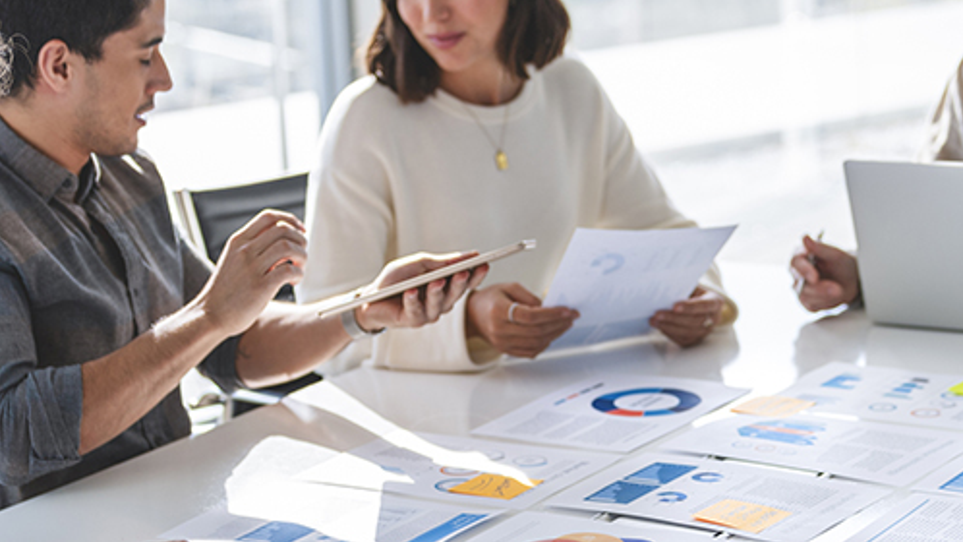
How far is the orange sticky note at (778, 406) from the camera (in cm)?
196.8
